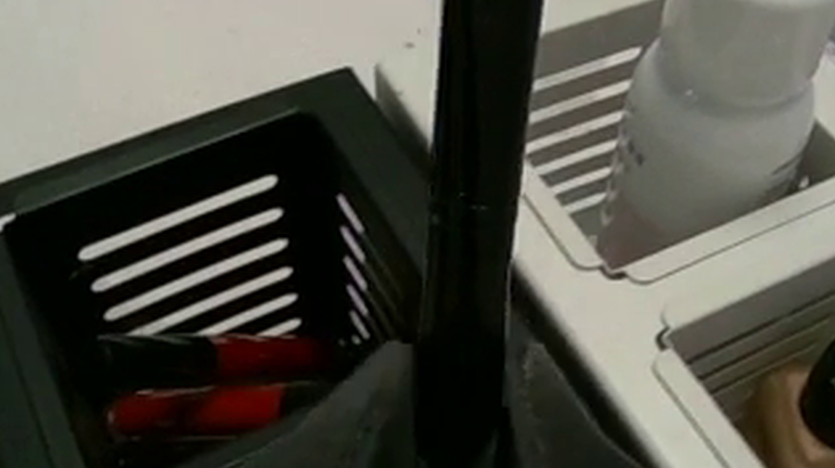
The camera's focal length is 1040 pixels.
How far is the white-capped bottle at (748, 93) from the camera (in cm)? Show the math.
Actual span ≈ 4.1 cm
Edges: (637, 66), (812, 109)
Apparent span = √((812 - 637)² + (109 - 66)²) = 180 px
Distance = focal length · actual span / apparent span = 1040 · 4.1 / 180 = 23.7 cm
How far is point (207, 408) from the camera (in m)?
0.27
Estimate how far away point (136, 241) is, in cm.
25.0
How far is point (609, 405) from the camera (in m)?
0.21
